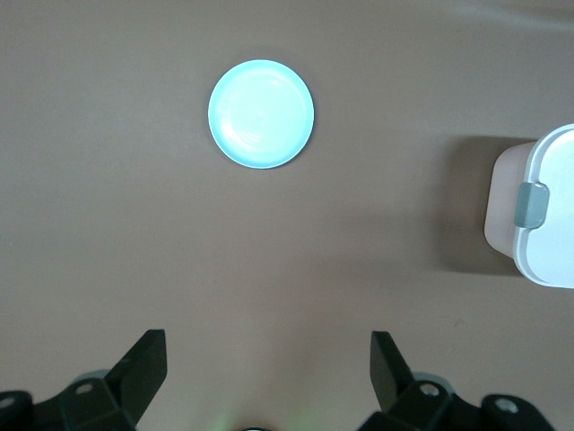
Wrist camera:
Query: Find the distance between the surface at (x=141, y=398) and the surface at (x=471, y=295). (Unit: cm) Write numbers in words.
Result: Sixty-nine centimetres
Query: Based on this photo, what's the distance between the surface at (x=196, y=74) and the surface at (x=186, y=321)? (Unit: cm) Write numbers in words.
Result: Forty-six centimetres
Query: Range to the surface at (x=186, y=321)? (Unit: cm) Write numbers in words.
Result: Sixty-eight centimetres
